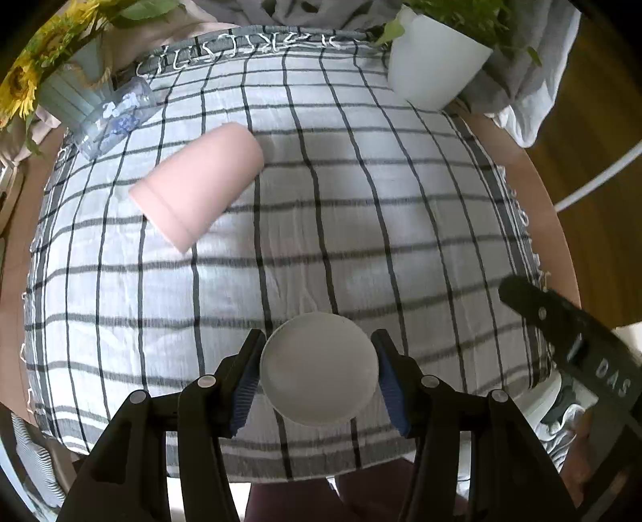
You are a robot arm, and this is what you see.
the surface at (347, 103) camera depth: 27.3cm
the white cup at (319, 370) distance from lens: 9.3cm
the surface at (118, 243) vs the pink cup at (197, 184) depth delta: 3.3cm
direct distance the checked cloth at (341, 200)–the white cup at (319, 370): 17.5cm
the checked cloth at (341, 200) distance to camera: 23.0cm
